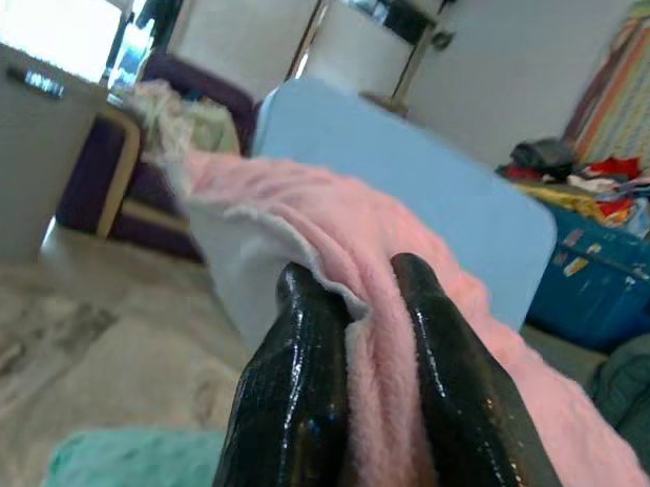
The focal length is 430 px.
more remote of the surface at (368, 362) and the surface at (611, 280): The surface at (611, 280)
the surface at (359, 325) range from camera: 67mm
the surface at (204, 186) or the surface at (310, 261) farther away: The surface at (204, 186)
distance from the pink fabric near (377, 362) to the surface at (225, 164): 117mm
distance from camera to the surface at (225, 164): 160mm
